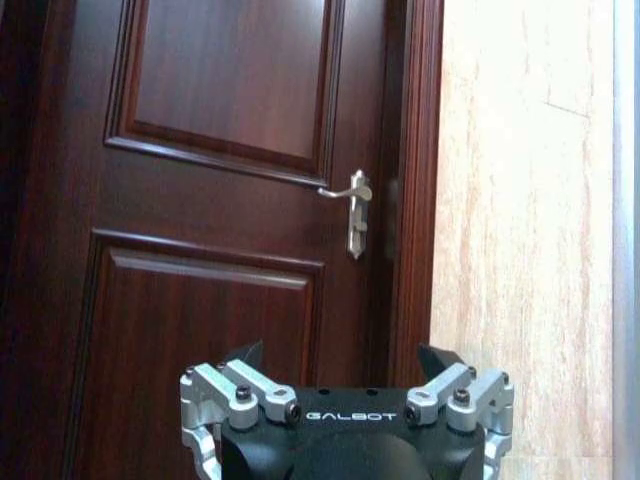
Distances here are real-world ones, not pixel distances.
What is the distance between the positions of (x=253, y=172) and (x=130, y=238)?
0.830 feet

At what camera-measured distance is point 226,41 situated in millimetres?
682

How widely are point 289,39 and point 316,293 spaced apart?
0.425 metres

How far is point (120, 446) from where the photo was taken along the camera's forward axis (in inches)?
23.16

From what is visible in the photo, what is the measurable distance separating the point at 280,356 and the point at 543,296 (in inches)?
23.20

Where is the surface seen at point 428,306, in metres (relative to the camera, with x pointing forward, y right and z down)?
(0.632, 0.199, 0.093)

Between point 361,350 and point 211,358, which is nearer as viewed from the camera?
point 211,358

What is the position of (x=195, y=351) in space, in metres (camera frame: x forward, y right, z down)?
(0.630, -0.256, 0.160)

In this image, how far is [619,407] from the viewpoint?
730mm

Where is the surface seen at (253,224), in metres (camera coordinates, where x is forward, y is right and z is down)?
(0.673, -0.152, -0.028)

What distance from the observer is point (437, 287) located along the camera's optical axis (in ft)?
2.161

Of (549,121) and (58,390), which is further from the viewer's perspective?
(549,121)

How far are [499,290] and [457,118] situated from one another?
29.2cm

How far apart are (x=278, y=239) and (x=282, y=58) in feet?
0.985

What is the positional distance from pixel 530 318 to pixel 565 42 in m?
0.522

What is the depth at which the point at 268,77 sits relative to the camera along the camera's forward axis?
2.299 feet

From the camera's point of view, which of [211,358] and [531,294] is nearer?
[211,358]

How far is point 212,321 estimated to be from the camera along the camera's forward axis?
64.2 cm

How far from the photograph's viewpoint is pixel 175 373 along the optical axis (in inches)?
24.32

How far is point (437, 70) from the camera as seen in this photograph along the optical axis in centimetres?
67.6

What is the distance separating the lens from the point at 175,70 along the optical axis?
2.138 feet
